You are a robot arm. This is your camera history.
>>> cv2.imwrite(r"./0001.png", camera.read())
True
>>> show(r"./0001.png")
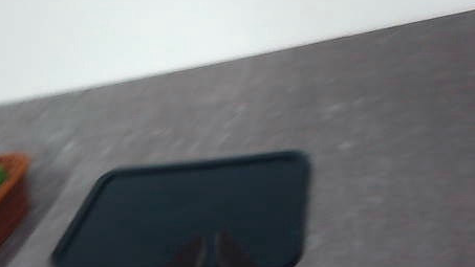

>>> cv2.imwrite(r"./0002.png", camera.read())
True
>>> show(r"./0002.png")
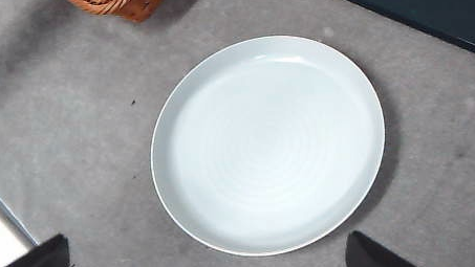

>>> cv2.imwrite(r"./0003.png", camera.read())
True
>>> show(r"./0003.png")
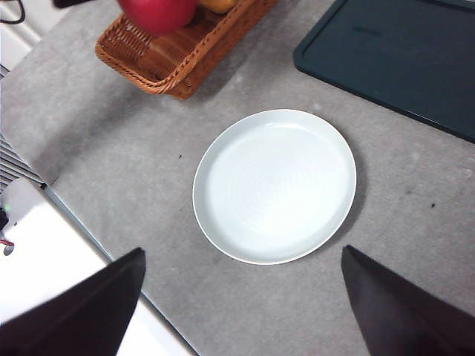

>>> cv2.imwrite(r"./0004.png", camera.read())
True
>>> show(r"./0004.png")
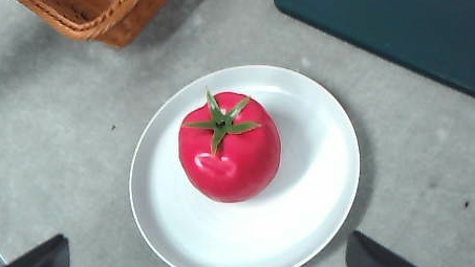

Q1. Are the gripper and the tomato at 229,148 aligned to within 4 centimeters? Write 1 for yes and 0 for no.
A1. 0

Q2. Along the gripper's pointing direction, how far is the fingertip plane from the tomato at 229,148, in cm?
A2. 20.3 centimeters

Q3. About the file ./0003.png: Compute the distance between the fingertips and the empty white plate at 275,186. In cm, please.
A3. 26.2 centimeters

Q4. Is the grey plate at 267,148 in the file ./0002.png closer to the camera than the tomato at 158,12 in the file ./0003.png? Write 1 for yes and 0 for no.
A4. 0

